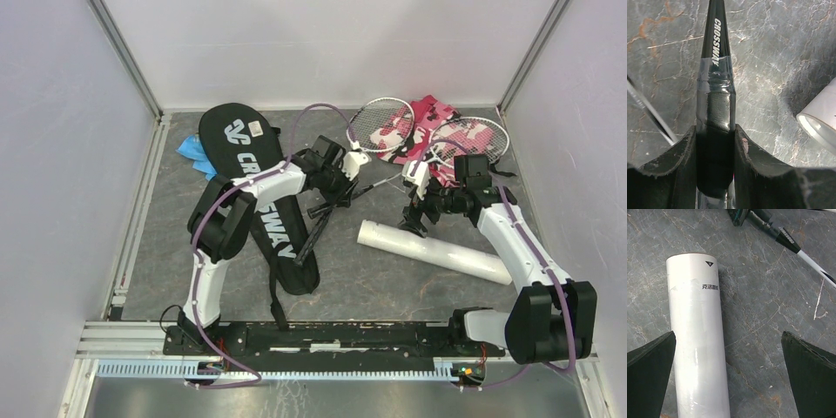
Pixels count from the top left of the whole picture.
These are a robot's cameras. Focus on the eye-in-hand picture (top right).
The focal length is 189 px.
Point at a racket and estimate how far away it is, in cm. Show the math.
Location: (716, 108)
Edge pixels: (696, 104), (735, 104)
Size in the image = 735 - 696 = 39 px
Actual size ≈ 2.4 cm
Depth = focal length * actual size / size in the image = 189 * 2.4 / 39 = 11.6 cm
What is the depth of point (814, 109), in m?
0.15
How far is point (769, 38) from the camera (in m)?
0.17
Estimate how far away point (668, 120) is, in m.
0.17
